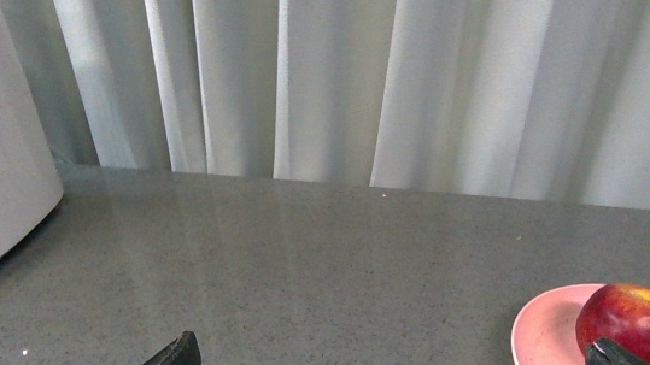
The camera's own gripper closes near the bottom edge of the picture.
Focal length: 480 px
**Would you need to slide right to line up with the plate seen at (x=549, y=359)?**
Yes.

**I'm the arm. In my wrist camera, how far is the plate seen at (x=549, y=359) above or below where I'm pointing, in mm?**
The TCP, moving up or down in the tool frame to center on the plate seen at (x=549, y=359), needs to go 227 mm down.

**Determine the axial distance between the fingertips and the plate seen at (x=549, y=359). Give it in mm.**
Along where the gripper points, the separation between its tips and the plate seen at (x=549, y=359) is 244 mm.

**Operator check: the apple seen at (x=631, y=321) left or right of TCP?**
The apple seen at (x=631, y=321) lies to the gripper's right.

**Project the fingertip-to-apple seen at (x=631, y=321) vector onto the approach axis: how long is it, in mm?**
The forward distance from the fingertips along the gripper's axis to the apple seen at (x=631, y=321) is 225 mm.

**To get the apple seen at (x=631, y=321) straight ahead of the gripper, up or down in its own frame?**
For pointing at the apple seen at (x=631, y=321), the required vertical shift in gripper coordinates is down.

